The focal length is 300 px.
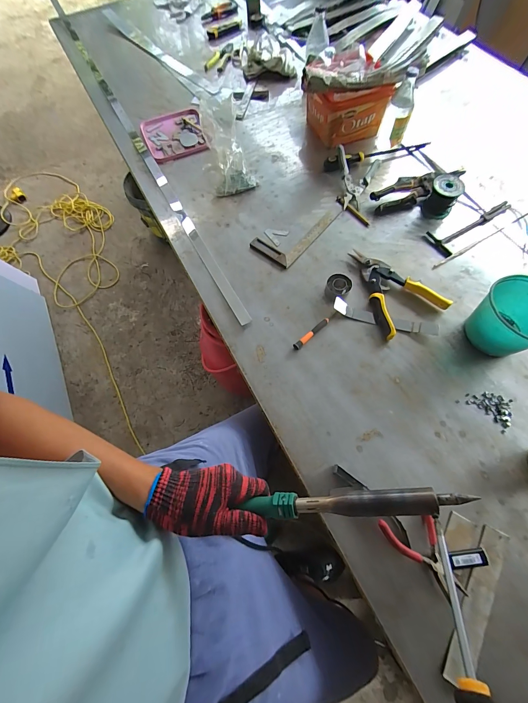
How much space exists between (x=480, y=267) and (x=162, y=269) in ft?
4.78

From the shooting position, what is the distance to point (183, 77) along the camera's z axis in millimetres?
1014

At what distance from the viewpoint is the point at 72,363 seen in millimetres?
1429

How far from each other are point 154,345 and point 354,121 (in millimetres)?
1181

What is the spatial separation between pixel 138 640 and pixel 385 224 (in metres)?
0.85

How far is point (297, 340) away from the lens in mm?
613

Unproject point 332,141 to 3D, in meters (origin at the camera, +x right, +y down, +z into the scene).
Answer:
(0.195, -0.599, 0.845)

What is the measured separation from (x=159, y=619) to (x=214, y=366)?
2.409 feet

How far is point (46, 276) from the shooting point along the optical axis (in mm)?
1617

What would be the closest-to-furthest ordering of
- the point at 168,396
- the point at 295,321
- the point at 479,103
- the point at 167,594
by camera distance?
the point at 167,594 < the point at 295,321 < the point at 479,103 < the point at 168,396

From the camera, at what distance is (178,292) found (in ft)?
5.11

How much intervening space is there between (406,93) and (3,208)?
88.62 inches

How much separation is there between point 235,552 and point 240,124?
110.0 cm

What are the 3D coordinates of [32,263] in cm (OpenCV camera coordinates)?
(-128.8, -48.8, 165.0)

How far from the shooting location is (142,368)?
141.5 cm

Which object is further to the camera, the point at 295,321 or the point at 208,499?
the point at 295,321

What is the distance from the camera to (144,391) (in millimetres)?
1378

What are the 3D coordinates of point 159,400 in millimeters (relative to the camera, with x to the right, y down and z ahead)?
(-484, 225, 1367)

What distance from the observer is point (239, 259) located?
711mm

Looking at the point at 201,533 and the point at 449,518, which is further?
the point at 449,518

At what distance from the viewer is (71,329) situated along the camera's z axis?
59.56 inches

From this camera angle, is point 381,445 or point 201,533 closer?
point 201,533

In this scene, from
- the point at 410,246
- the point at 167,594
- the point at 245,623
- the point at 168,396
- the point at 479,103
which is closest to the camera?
the point at 167,594
